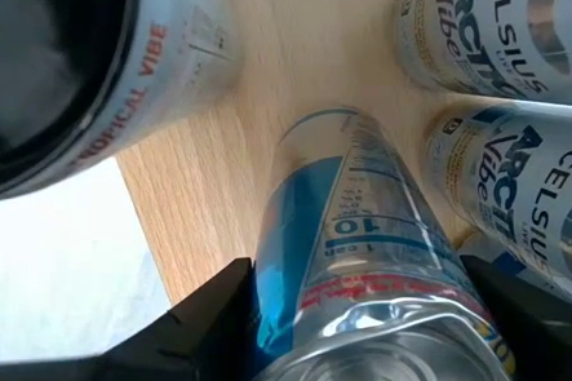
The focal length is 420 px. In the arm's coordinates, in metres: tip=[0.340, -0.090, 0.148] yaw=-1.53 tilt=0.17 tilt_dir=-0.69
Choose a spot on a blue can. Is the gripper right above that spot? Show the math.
Blue can: at (357, 357)
Spot straight below the gripper: (357, 283)
Gap right in the image ≈ -0.008 m
Gap up in the image ≈ 0.003 m
Image right, in the arm's axes = (cos(yaw), sin(yaw)) = (cos(-1.53), sin(-1.53)) = (0.041, -0.999)
Image up, in the arm's axes = (-sin(yaw), cos(yaw)) = (0.999, 0.041)
Move = gap right · image right + gap up · image up = -0.008 · (0.041, -0.999) + 0.003 · (0.999, 0.041) = (0.003, 0.008) m
Goal = tip + move = (0.340, -0.090) + (0.003, 0.008) = (0.343, -0.082) m
Distance to move = √(0.003² + 0.008²) = 0.009 m
Lined up (within 0.02 m)? 0.009 < 0.02, so yes
